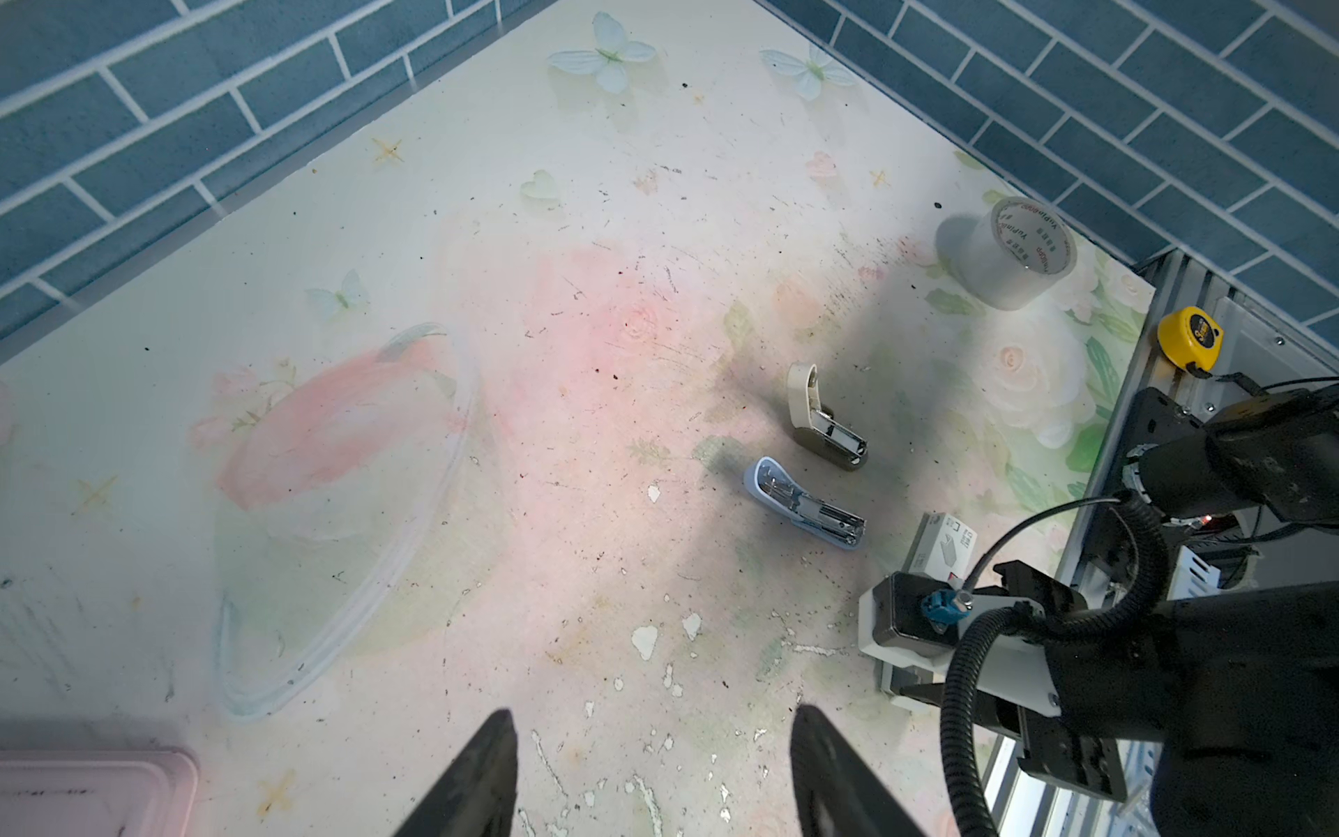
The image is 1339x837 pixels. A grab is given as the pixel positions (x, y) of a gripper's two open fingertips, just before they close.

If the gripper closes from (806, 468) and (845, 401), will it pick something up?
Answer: Yes

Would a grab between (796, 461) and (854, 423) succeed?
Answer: Yes

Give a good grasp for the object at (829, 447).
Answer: [[798, 461], [844, 401]]

